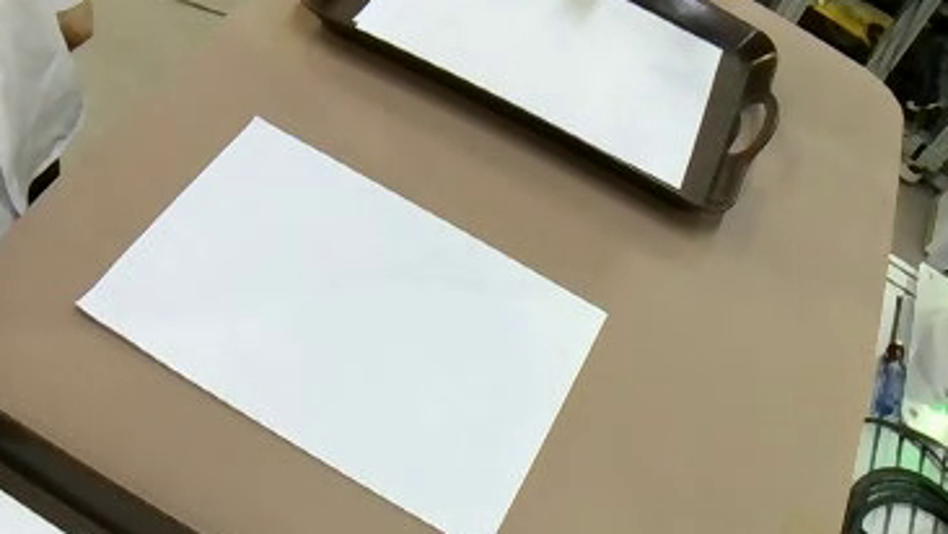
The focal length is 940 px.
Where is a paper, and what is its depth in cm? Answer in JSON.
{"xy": [358, 325], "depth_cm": 60.4}
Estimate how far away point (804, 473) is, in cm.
63.4
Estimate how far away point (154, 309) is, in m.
0.575
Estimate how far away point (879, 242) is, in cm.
78.0
